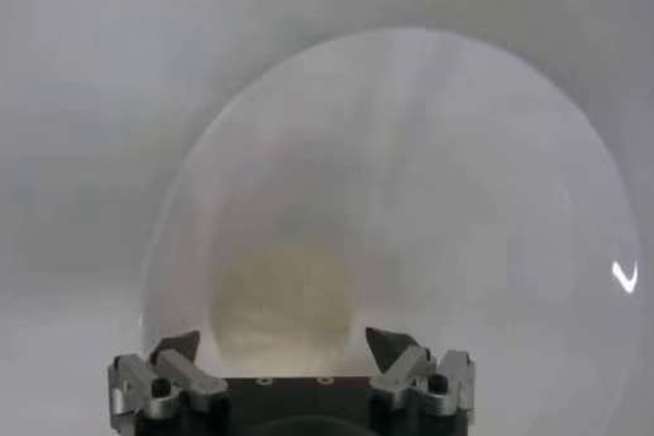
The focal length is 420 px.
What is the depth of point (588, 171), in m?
0.259
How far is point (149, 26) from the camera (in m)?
0.229
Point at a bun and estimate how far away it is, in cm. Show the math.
Location: (283, 296)
Edges: (210, 310), (351, 310)
Size in pixels = 351 - 210 = 141 px
Physical size: about 8.5 cm
Depth = focal length * physical size / size in pixels = 420 * 8.5 / 141 = 25.3 cm
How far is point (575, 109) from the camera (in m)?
0.250
